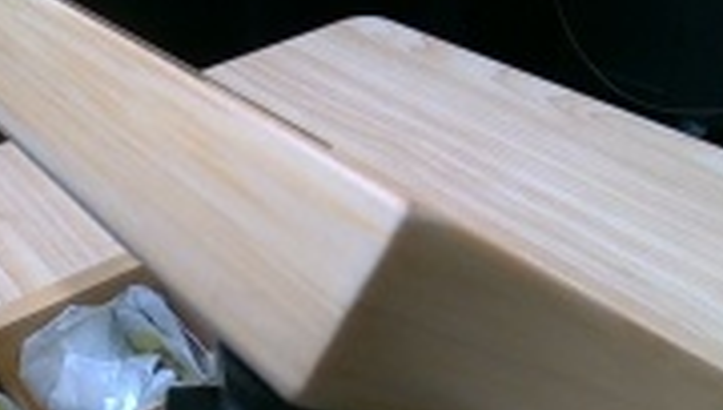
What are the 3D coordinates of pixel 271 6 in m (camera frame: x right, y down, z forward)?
(-0.144, -0.306, 1.373)

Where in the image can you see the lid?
(210,170)

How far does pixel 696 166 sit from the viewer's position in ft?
1.64

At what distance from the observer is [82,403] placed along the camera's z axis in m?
0.26

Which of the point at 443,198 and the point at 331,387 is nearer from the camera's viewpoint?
the point at 331,387

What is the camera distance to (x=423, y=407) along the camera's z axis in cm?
6.3

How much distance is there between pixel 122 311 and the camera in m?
0.29

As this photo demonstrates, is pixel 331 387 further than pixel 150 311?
No

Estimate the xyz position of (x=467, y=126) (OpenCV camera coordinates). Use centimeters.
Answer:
(6.0, -4.6, 54.3)

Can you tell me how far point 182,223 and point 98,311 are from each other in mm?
250

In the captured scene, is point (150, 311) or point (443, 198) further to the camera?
point (443, 198)

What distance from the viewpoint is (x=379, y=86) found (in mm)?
591

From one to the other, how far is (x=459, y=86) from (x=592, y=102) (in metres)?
0.08

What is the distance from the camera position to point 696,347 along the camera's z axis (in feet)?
1.25

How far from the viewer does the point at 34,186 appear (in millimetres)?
494

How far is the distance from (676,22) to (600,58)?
5.62 inches

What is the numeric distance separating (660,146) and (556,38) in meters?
1.28

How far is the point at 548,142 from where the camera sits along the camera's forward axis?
525mm
